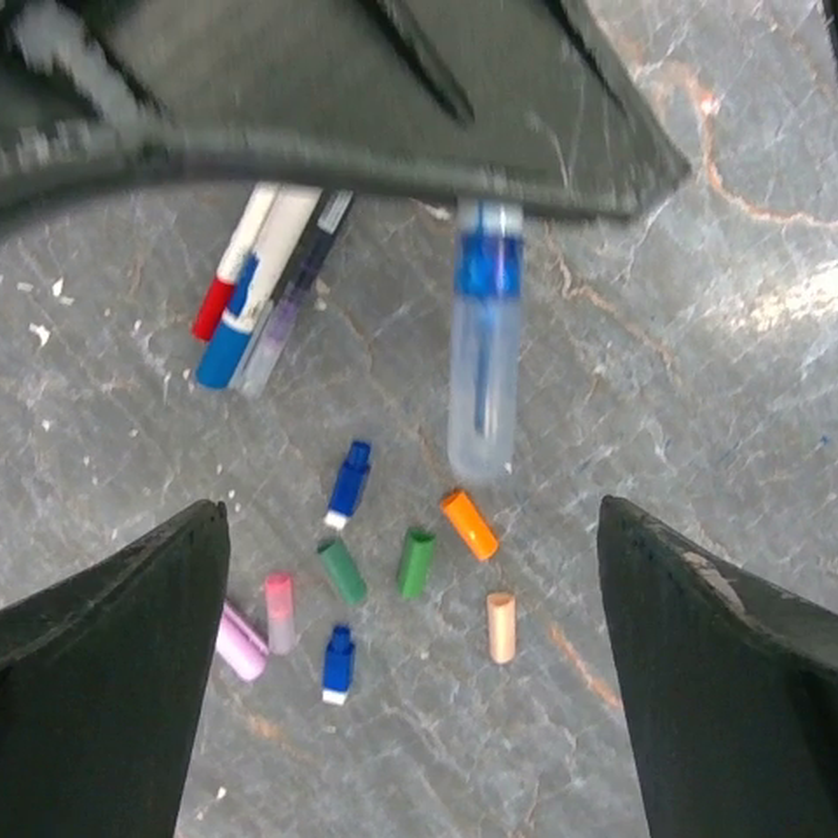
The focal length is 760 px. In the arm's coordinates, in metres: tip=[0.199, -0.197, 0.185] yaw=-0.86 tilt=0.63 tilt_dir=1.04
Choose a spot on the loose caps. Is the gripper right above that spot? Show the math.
Loose caps: at (416, 561)
Spot straight below the gripper: (513, 346)
Gap right in the picture ≈ -0.040 m
Gap up in the picture ≈ -0.099 m
Picture right, in the arm's axes = (cos(yaw), sin(yaw)) = (cos(-0.86), sin(-0.86)) = (0.652, -0.758)
Picture up, in the arm's axes = (-sin(yaw), cos(yaw)) = (0.758, 0.652)
Move = gap right × picture right + gap up × picture up = -0.040 × (0.652, -0.758) + (-0.099) × (0.758, 0.652) = (-0.101, -0.034) m
Goal = tip + move = (0.199, -0.197) + (-0.101, -0.034) = (0.098, -0.231) m
Distance to move = √((-0.101)² + (-0.034)²) = 0.107 m
Lined up (within 0.02 m)? 0.107 ≥ 0.02, so no
